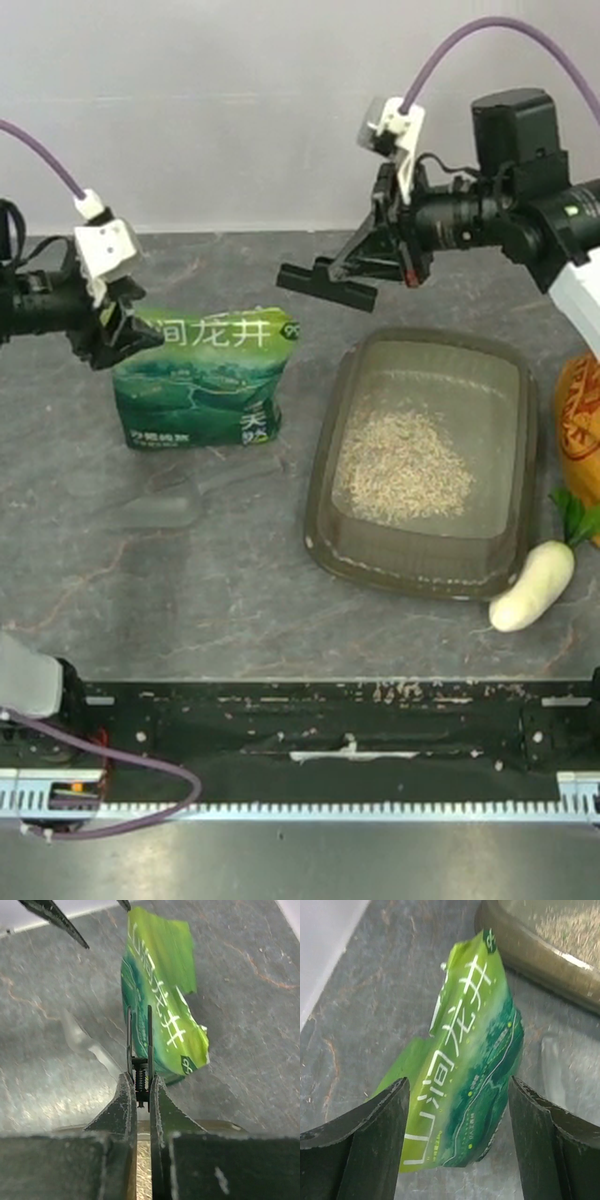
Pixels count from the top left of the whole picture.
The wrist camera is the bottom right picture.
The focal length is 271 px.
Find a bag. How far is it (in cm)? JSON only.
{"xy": [468, 1069], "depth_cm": 26.4}
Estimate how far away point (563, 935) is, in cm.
43.4
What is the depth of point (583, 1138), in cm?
7.2
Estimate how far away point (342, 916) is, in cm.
52.0
